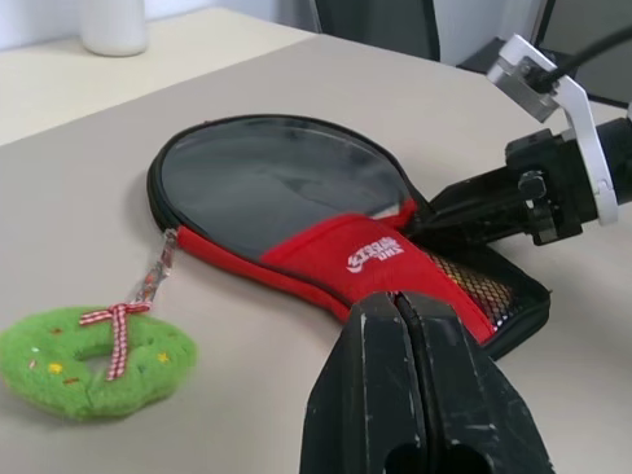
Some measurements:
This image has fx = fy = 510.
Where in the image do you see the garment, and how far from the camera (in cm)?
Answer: This photo doesn't show any garment.
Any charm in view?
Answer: yes
